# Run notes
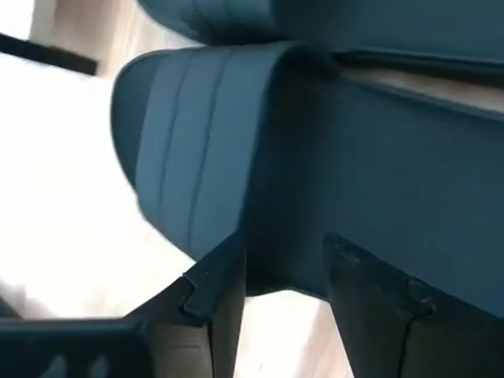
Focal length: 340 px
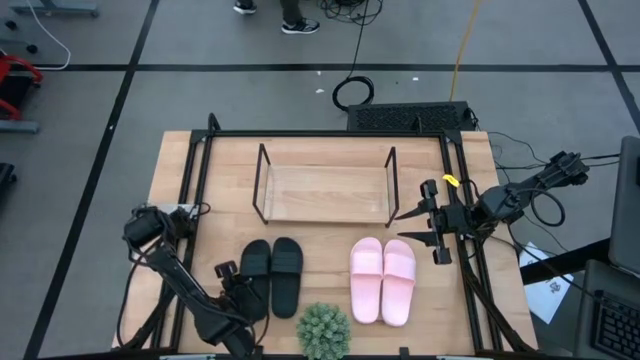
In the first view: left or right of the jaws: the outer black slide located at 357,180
right

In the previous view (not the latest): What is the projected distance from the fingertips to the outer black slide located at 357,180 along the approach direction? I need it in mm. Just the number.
24

